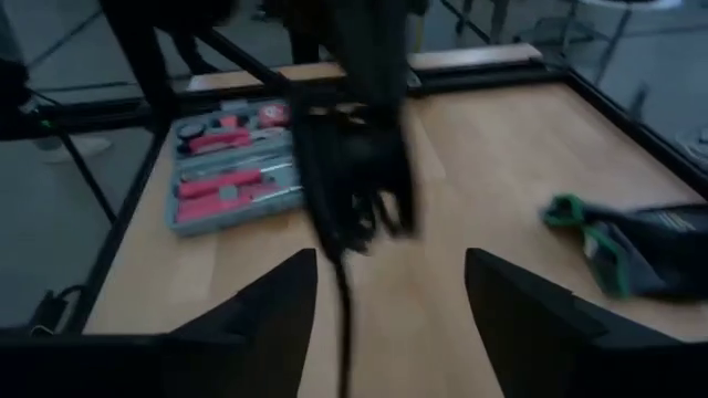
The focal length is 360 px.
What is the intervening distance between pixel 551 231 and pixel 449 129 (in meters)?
0.238

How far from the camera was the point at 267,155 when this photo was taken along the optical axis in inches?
20.73

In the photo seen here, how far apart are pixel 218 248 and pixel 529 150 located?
1.502 ft

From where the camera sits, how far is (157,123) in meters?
0.622

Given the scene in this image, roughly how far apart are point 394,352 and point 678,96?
2901 mm

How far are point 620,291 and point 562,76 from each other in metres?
0.494

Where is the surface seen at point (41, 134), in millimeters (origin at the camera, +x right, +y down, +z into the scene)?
(-558, -119, 628)

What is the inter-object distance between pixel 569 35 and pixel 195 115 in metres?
3.186

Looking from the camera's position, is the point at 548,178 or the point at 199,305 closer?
the point at 199,305

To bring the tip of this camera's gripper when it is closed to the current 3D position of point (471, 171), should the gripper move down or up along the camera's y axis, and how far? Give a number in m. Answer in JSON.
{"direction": "up", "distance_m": 0.060}

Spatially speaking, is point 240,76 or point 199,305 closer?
point 199,305

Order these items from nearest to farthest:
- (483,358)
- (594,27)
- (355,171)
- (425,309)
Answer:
(355,171) < (483,358) < (425,309) < (594,27)

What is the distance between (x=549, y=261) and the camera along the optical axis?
39.4 cm

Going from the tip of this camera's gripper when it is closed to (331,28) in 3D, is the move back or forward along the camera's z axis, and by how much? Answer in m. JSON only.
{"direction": "forward", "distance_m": 0.029}

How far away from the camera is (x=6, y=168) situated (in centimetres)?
194.2

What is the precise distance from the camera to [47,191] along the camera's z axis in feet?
5.882

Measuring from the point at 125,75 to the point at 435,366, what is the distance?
321.2 cm

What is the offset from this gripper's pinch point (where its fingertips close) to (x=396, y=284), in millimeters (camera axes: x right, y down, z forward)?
(31, 69, 270)

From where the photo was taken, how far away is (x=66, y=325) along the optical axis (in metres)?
0.353

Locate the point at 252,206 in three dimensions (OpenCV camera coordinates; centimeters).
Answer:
(-12.9, 0.6, 44.3)

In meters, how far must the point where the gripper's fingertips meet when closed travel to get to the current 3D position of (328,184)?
0.034

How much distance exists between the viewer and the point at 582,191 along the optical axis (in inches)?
18.56

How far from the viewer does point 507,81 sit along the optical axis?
68.0 centimetres

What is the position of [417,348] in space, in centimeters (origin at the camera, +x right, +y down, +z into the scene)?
(5.5, 13.6, 33.0)

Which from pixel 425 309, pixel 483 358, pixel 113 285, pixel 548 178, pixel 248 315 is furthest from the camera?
pixel 548 178

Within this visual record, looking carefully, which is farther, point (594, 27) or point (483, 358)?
point (594, 27)

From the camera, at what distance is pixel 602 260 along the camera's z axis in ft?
1.192
